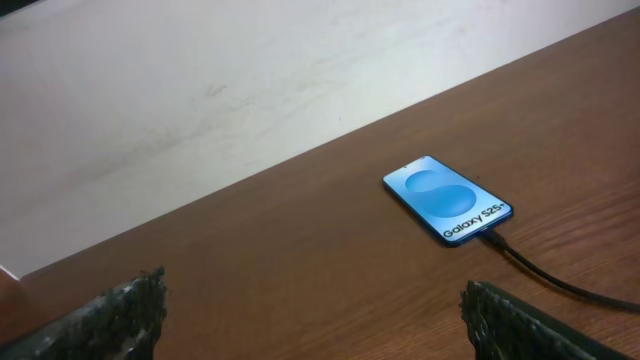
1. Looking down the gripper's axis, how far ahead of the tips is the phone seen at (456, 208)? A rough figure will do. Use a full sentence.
Counting only the direction the gripper points, the phone seen at (456, 208) is ahead of the jaw tips by 224 mm.
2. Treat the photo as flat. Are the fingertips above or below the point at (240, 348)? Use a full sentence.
The fingertips appear above the point at (240, 348) in the photo.
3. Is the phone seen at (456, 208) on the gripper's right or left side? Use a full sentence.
Horizontally, the phone seen at (456, 208) is offset from the gripper to the right.
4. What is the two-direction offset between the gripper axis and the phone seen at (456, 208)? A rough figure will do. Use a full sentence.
The sideways and vertical offset from the gripper's axis to the phone seen at (456, 208) is 143 mm right and 105 mm down.
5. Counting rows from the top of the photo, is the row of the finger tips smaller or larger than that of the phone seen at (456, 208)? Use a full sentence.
The row number is larger for the finger tips.
